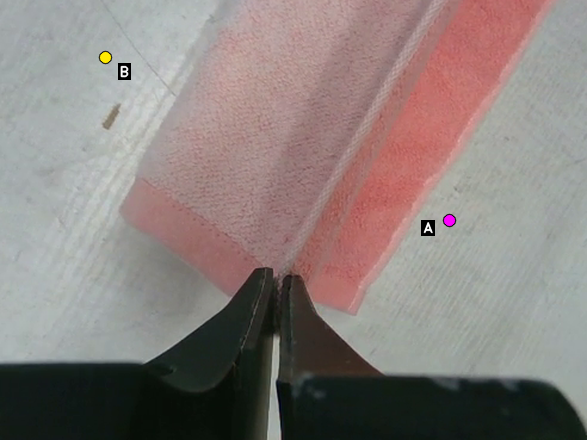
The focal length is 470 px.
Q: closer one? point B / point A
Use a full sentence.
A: Looking at point B and point A, what sits nearer the lens is point B.
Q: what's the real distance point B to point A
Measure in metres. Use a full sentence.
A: Measured in 3D, the distance from point B to point A is 0.18m.
